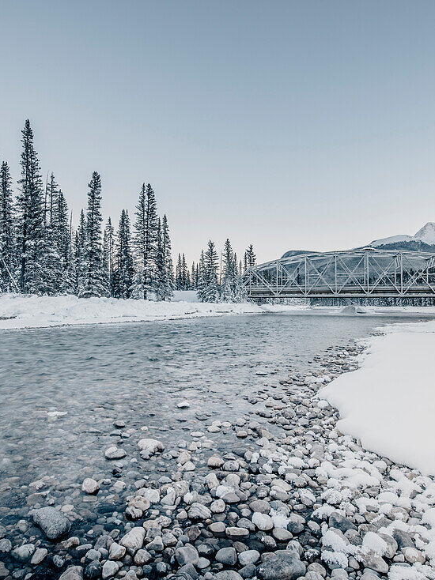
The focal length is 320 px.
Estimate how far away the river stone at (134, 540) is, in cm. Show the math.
Opposite edges: (125, 548), (145, 529)
Real size ~ 20.3 cm
Size in the image = sqrt((145 - 125)**2 + (548 - 529)**2) = 28 px
Depth = focal length * real size / size in the image = 320 * 20.3 / 28 = 232.0 cm
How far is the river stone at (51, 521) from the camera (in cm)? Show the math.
Opposite edges: (39, 508), (62, 536)
Real size ~ 29.6 cm
Size in the image = sqrt((62 - 39)**2 + (536 - 508)**2) = 36 px
Depth = focal length * real size / size in the image = 320 * 29.6 / 36 = 263.1 cm
